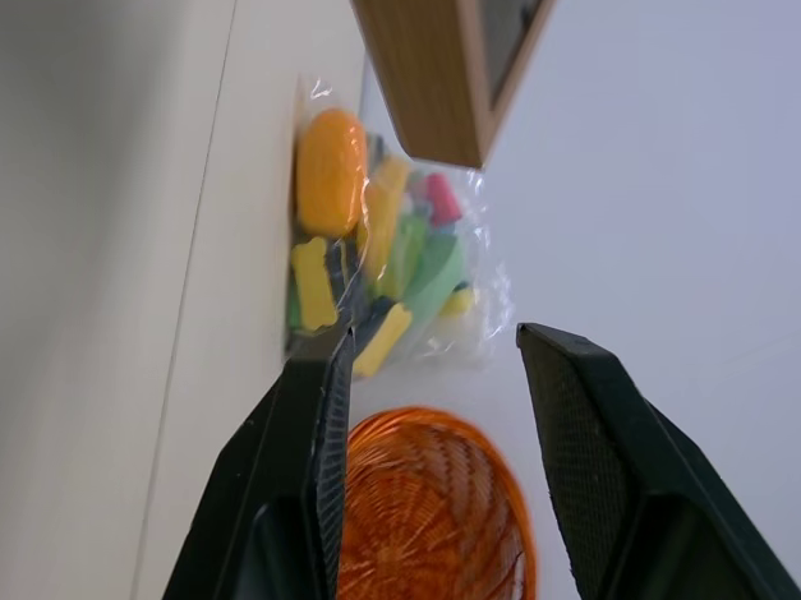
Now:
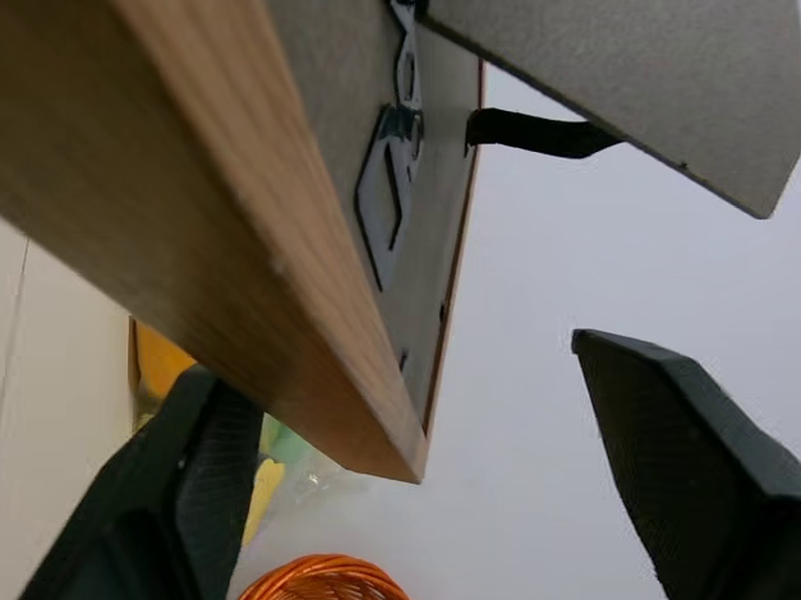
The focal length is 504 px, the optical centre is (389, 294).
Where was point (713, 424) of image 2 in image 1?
on the gripper
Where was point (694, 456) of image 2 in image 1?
on the gripper
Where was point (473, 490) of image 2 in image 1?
hidden
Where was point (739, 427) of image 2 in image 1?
on the gripper
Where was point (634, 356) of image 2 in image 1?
on the gripper
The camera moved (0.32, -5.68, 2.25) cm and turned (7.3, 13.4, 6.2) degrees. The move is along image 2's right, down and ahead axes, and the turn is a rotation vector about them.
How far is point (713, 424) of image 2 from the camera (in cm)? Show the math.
Match in image 1: it moves with the camera, so can't triangulate
Depth ≈ 6.5 cm
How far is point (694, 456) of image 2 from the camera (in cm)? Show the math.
Match in image 1: it moves with the camera, so can't triangulate
Depth ≈ 6.7 cm
